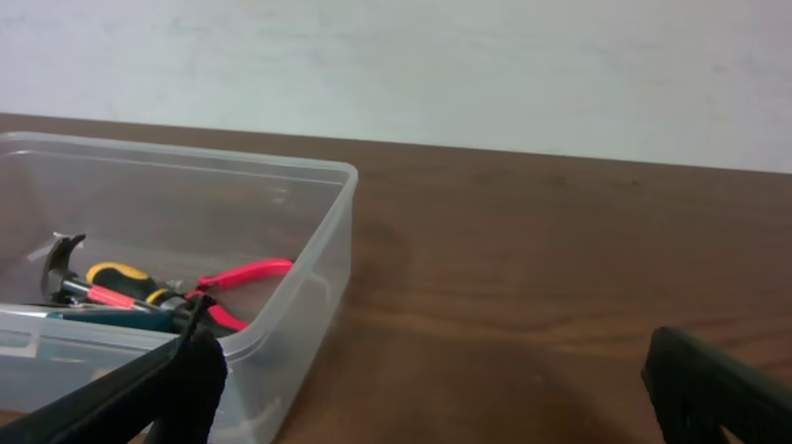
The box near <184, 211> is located 34.5 cm from the end effector's fingertips.
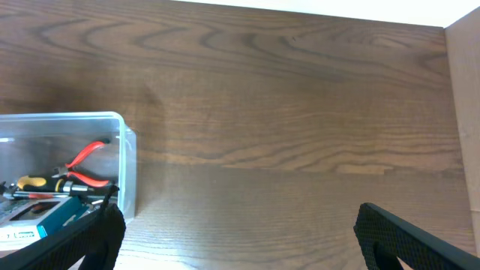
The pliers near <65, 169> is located 45.0 cm from the end effector's fingertips.
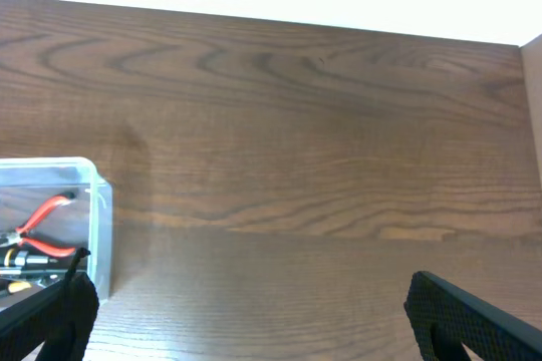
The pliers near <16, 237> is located 44.6 cm from the end effector's fingertips.
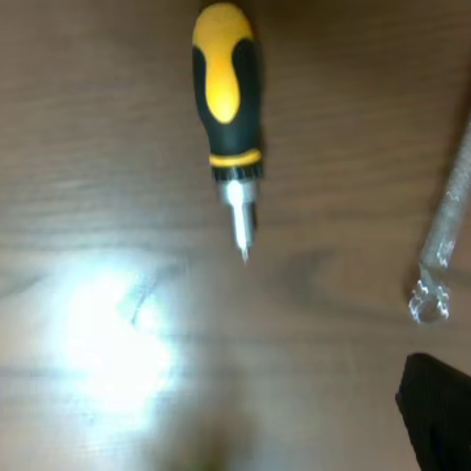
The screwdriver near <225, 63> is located 13.3 cm from the end effector's fingertips.
